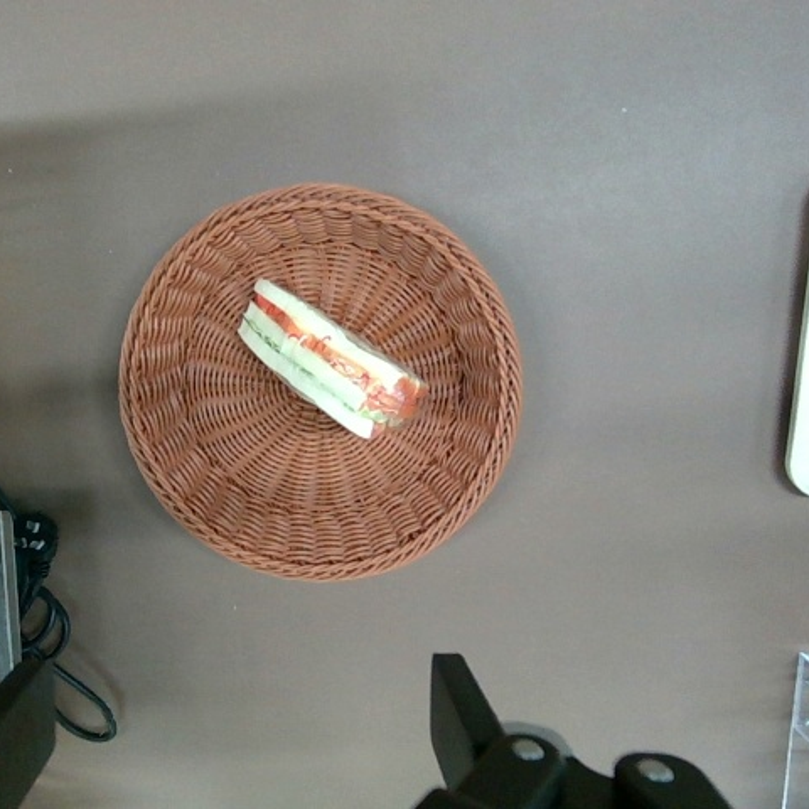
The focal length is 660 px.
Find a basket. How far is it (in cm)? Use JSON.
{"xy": [290, 496], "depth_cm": 53.5}
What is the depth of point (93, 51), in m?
0.48
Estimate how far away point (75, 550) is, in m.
0.56
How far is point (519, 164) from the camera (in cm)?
48.9
